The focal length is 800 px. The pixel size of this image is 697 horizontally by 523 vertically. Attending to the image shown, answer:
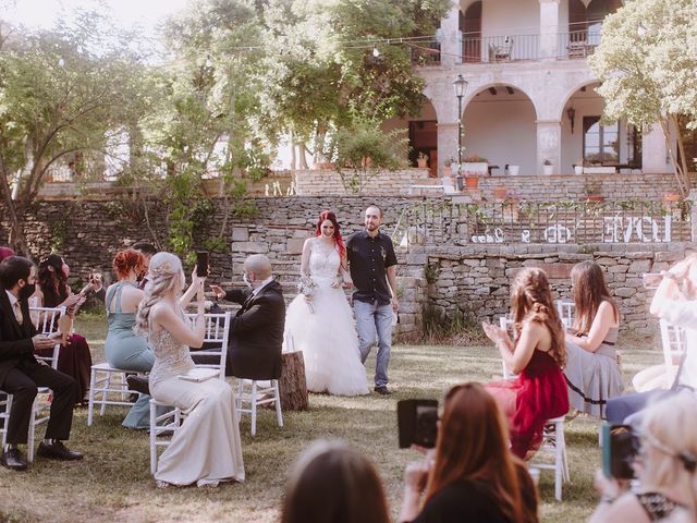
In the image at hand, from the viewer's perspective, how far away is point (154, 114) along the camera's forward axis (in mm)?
19234

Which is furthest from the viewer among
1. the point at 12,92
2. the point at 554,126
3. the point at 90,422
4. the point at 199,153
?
the point at 554,126

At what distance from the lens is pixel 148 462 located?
5539 mm

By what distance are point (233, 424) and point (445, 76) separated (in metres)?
21.7

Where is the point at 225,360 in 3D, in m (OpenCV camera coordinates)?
(-0.96, 0.78, 6.34)

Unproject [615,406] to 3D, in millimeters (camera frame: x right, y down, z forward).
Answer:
(1459, 793, 4391)

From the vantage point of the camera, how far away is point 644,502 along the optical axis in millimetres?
2229

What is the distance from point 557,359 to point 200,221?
17622mm

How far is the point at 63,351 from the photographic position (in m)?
7.24

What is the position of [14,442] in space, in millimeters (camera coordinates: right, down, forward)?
(-2198, 1194, 5297)

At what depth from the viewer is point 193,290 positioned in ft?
18.3

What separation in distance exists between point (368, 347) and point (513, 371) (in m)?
3.57

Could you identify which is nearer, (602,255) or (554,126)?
(602,255)

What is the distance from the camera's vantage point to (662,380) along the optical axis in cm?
554

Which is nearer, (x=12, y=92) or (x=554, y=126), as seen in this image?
(x=12, y=92)

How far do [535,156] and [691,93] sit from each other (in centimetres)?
975

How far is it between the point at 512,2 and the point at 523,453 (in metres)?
25.1

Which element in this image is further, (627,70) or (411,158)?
(411,158)

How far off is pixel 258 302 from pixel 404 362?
4.29 m

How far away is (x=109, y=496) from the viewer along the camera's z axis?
4773 millimetres

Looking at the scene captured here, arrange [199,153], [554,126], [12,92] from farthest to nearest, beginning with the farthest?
1. [554,126]
2. [199,153]
3. [12,92]

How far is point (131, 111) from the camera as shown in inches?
738

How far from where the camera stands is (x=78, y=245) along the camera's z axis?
2245 centimetres
